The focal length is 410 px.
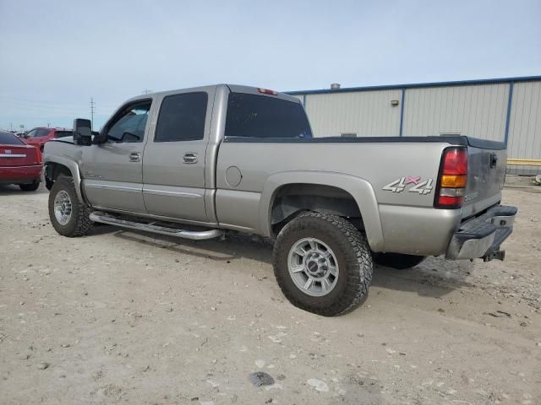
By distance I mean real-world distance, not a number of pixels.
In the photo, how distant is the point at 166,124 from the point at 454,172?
306 cm

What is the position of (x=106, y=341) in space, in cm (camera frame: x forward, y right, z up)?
(287, -114, -97)

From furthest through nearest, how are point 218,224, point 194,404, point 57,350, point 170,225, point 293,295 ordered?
point 170,225
point 218,224
point 293,295
point 57,350
point 194,404

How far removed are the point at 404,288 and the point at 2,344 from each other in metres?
3.42

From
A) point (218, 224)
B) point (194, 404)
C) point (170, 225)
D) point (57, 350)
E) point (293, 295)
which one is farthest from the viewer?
point (170, 225)

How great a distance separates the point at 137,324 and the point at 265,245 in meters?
2.72

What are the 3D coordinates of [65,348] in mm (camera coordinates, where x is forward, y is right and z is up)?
(2754, -1376, -984)

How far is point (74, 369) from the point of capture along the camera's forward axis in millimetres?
2510

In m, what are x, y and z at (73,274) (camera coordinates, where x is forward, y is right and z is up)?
(4.24, -2.03, -0.75)

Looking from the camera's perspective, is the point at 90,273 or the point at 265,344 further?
the point at 90,273

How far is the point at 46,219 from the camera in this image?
7047mm

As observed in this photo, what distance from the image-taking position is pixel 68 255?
4.93 m

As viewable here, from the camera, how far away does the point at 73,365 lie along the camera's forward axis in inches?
101

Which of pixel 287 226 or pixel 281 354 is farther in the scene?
pixel 287 226

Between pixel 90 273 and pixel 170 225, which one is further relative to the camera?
pixel 170 225

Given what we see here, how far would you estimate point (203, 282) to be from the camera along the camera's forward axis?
412cm

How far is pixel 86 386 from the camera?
235 cm

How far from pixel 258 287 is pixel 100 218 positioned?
2.51 metres

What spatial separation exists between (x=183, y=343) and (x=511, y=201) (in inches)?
372

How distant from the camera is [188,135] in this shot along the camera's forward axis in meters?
4.30

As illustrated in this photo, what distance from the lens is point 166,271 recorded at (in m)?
4.42

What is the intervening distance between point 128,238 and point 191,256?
1.38 meters

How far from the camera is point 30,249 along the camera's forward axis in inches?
202
